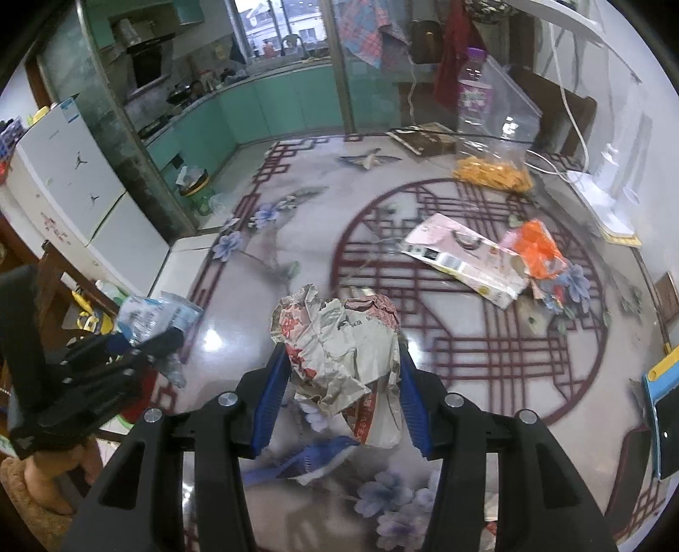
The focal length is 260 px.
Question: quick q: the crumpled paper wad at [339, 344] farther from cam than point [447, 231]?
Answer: No

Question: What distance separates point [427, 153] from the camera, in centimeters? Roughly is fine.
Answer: 47 cm

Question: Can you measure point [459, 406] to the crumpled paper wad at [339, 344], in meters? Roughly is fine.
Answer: 0.05 m

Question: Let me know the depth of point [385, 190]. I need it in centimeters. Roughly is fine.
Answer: 43 cm

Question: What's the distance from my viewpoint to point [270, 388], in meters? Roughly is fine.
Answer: 0.09 m

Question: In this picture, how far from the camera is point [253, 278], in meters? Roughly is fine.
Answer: 0.37 m

